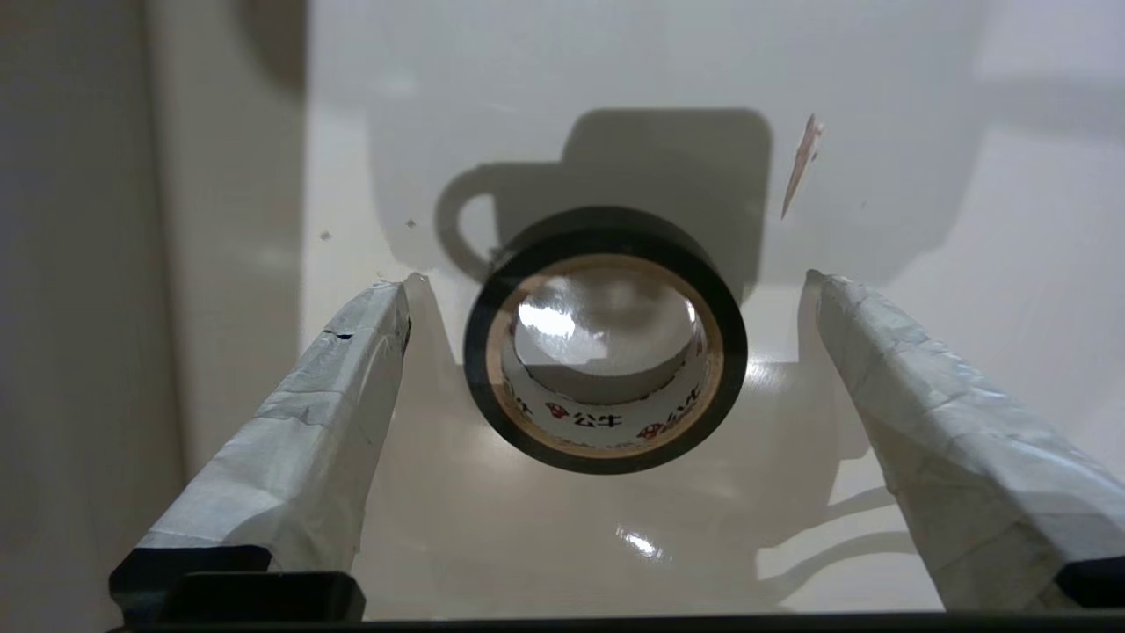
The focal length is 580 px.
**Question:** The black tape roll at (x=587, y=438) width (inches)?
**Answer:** I'd put it at 2.6 in.

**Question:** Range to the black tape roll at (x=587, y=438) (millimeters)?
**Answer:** Its depth is about 145 mm.

